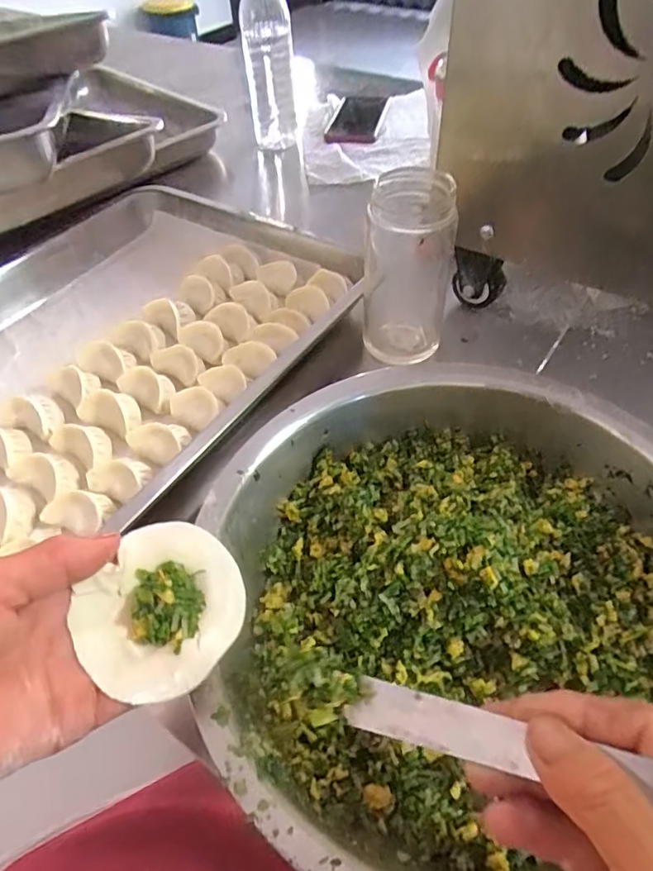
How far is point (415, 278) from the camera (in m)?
0.41
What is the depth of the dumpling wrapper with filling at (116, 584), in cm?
23.0
